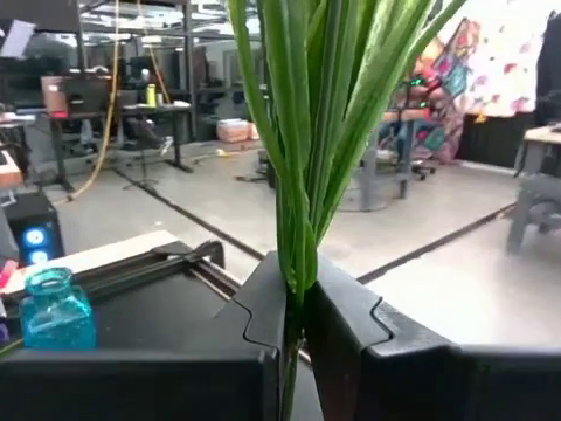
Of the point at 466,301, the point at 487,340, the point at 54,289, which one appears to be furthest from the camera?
the point at 466,301

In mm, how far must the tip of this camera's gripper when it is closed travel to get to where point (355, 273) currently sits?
2337

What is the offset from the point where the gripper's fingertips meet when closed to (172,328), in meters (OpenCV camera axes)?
(-0.153, 0.142, 0.399)

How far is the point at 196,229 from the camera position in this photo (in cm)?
286.8

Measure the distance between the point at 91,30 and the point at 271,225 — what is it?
296.4 cm

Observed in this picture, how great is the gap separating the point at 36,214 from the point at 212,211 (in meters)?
1.567

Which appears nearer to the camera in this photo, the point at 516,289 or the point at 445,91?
the point at 516,289

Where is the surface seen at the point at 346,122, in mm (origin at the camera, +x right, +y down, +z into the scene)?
(15, -21, 89)

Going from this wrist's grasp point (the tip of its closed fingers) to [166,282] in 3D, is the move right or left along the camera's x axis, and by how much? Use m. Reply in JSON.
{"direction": "left", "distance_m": 0.194}

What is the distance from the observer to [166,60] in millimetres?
4582

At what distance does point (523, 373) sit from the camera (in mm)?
36

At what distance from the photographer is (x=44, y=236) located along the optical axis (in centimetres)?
191.9

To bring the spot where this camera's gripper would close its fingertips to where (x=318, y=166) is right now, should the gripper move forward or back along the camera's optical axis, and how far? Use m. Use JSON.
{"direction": "back", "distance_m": 0.023}

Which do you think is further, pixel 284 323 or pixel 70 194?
pixel 70 194

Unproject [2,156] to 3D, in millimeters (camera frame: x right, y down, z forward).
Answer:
(-1134, -222, 1483)

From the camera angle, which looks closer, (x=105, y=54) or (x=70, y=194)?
(x=70, y=194)

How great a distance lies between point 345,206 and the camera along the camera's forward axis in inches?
138.14

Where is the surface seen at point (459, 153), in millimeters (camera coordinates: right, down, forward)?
(2324, -737, 4994)

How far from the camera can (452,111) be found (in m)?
4.735

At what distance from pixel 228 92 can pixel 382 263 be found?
385.4 centimetres

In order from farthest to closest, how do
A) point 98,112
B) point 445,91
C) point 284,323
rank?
point 445,91
point 98,112
point 284,323

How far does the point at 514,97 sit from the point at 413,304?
341.5 cm

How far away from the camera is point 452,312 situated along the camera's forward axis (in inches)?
79.03

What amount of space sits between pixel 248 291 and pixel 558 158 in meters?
2.972

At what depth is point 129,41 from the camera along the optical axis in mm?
4221

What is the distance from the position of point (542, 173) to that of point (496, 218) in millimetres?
872

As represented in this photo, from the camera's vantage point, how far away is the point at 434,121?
4837 mm
